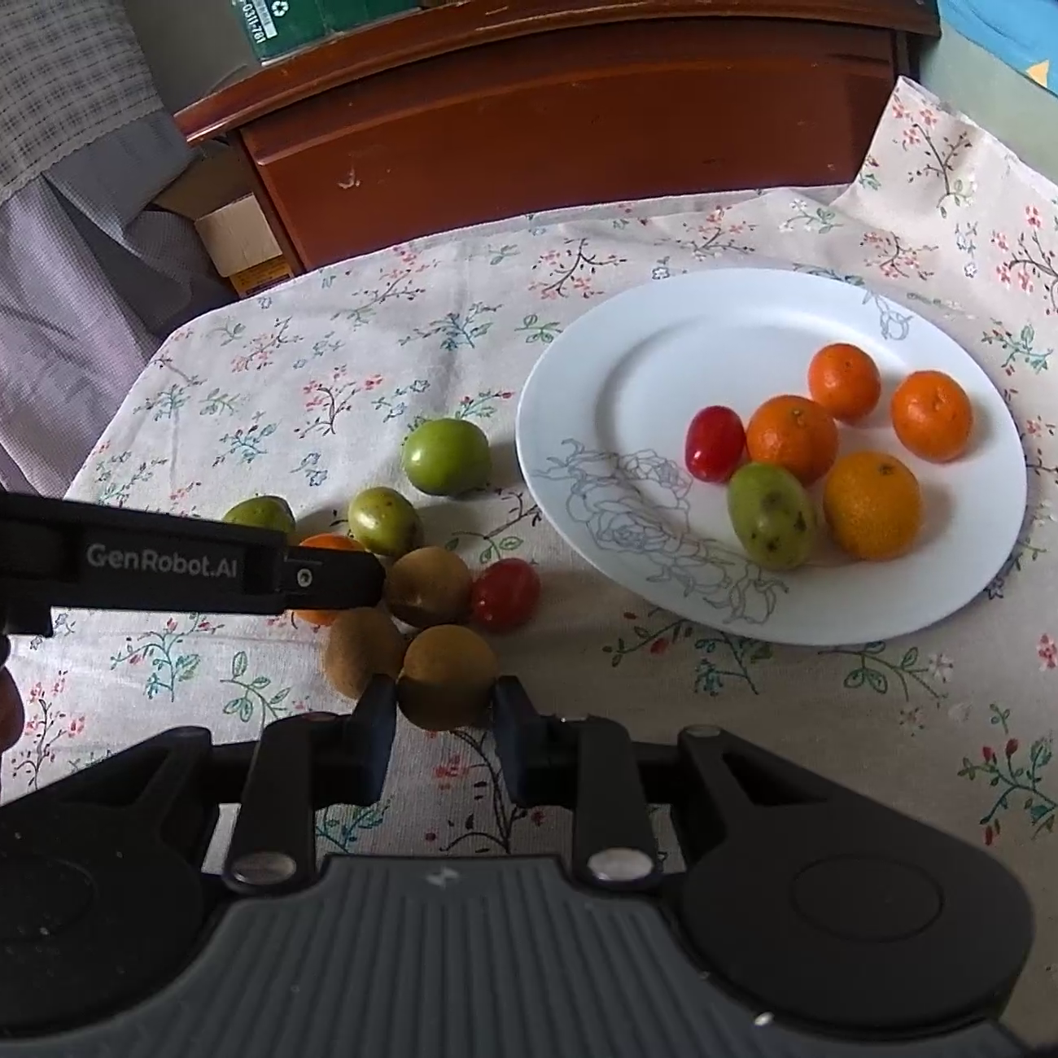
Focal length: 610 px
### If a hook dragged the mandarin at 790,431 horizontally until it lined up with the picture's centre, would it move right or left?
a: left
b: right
a

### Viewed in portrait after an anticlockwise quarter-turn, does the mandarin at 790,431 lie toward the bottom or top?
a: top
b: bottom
a

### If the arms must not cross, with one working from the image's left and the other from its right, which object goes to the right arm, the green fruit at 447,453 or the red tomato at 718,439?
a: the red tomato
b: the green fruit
a

